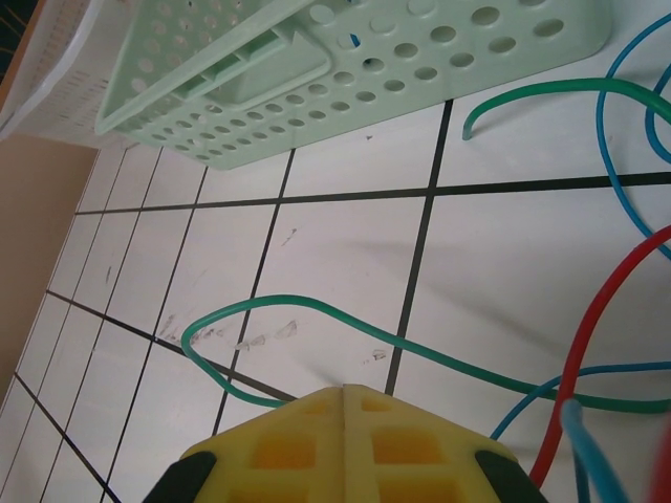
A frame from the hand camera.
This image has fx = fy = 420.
Estimate the distance between the camera and the surface at [654, 124].
A: 3.1 cm B: 12.5 cm C: 6.3 cm
=> B
Estimate how far from the lens the surface at [503, 148] is.
A: 7.3 cm B: 15.7 cm
=> B
Would you say the surface at [531, 402] is behind the surface at [383, 233], depth-wise, from the camera's view?
A: Yes B: No
=> B
What is the true 3D distance from the surface at [654, 124] to the surface at [503, 148]?
A: 4.6 cm B: 2.4 cm C: 1.2 cm D: 8.9 cm
=> A
Calculate the distance from the surface at [531, 402] to the surface at [229, 461].
A: 10.0 cm B: 39.0 cm C: 19.8 cm
=> A
Quick check: how far is the surface at [383, 233] from the surface at [77, 97]?
A: 51.9 cm B: 25.7 cm
=> B
